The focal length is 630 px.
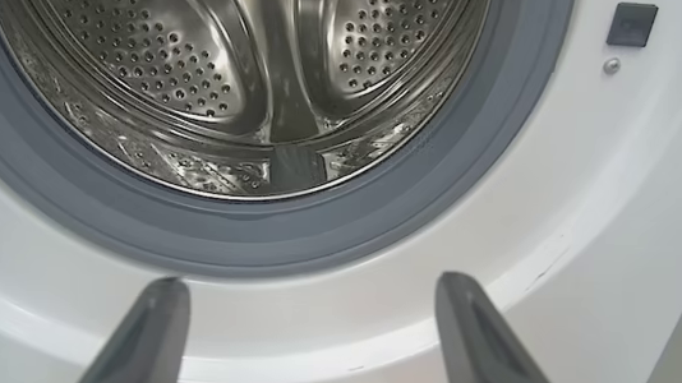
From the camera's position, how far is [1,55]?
0.343 meters

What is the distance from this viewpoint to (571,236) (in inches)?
15.25

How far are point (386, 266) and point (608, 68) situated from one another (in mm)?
173

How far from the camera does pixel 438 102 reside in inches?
15.61

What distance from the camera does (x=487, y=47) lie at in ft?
1.154

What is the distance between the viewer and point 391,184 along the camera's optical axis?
0.392 metres

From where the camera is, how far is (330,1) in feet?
2.007

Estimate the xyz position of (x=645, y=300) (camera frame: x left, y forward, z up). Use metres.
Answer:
(-0.199, 0.417, -0.072)

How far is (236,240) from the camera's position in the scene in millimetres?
389

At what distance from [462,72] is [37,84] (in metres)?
0.260

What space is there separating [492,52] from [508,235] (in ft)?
0.381

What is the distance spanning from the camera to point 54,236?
0.363 meters

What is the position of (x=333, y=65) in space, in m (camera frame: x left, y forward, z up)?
(0.008, 0.643, 0.129)

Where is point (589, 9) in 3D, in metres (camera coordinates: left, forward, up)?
(-0.128, 0.328, 0.094)

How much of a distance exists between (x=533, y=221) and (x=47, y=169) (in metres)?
0.288

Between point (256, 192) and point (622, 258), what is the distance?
0.243 m

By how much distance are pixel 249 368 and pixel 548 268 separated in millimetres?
206

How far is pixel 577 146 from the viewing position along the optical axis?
369mm
